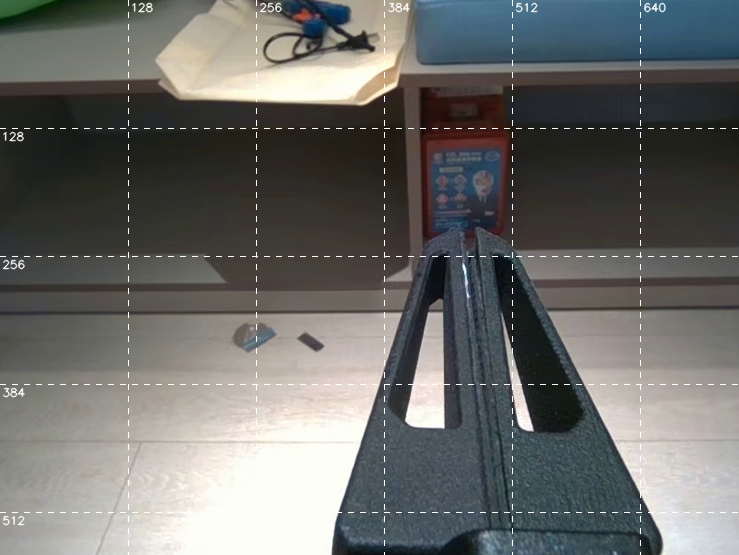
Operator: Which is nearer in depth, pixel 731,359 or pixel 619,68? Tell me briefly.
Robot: Pixel 619,68 sits closer.
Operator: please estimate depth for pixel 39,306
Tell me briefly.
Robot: 1074 millimeters, roughly.
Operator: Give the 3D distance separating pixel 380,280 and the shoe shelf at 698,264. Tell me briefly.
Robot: Straight line: 530 millimeters.
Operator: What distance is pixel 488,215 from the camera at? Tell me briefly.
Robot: That's 999 millimeters.
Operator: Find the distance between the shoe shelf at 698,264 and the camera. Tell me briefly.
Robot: Estimated at 950 millimeters.
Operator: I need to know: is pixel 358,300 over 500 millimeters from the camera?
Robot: yes
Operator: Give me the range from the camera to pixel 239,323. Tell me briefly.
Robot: 1035 millimeters, roughly.
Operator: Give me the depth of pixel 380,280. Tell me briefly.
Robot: Estimated at 987 millimeters.
